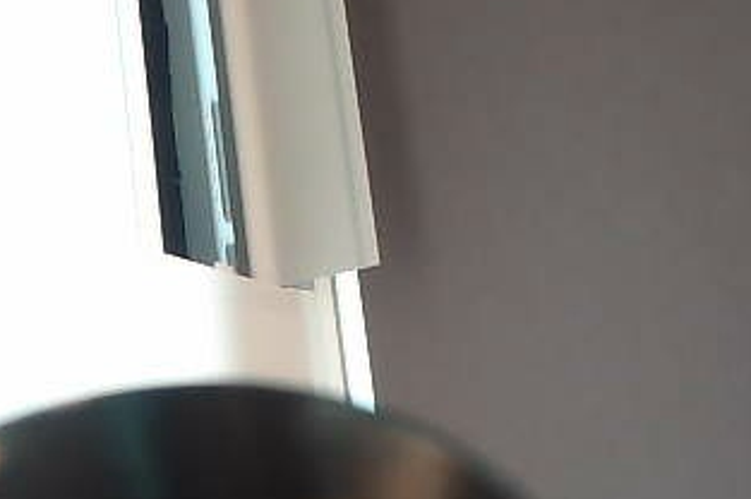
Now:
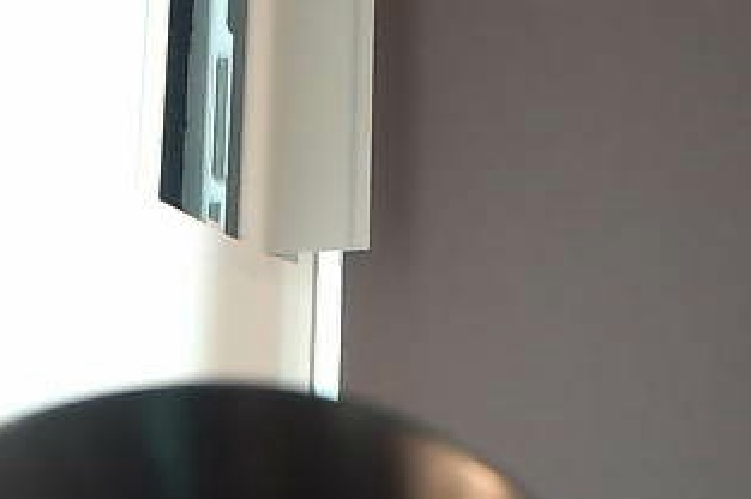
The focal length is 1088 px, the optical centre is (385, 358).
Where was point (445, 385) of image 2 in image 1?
[477, 388]
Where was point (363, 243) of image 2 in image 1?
[373, 260]
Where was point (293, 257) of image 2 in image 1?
[310, 286]
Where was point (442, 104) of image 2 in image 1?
[432, 111]
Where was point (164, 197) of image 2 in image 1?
[169, 251]
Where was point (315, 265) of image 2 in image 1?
[334, 291]
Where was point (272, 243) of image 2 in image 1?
[285, 275]
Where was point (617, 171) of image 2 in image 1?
[615, 148]
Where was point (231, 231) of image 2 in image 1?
[245, 270]
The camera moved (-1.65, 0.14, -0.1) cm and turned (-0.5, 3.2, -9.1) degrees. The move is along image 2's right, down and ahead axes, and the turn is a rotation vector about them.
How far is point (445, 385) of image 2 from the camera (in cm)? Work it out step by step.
Match in image 1: (477, 388)
Lens distortion: small
Corrected for the turn = (477, 388) rotated by (0.5, -3.2, 9.1) degrees = (411, 388)
Shift in x = 411 - 445 = -34 px
Pixels from centre = 411 - 385 = 26 px
Depth = (focal length * move right - pixels from centre * move ahead) / shift = (1088 * (-1.65) - 26 * (-0.1)) / (-34) = (-1795.2 - (-2.6)) / (-34) = -1792.6 / (-34) = 52.7 cm
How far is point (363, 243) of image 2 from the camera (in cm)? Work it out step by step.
Match in image 1: (373, 260)
Lens distortion: small
Corrected for the turn = (373, 260) rotated by (0.5, -3.2, 9.1) degrees = (329, 245)
Shift in x = 329 - 363 = -34 px
Pixels from centre = 329 - 385 = -56 px
Depth = (focal length * move right - pixels from centre * move ahead) / shift = (1088 * (-1.65) - (-56) * (-0.1)) / (-34) = (-1795.2 - 5.6) / (-34) = -1800.8 / (-34) = 53.0 cm
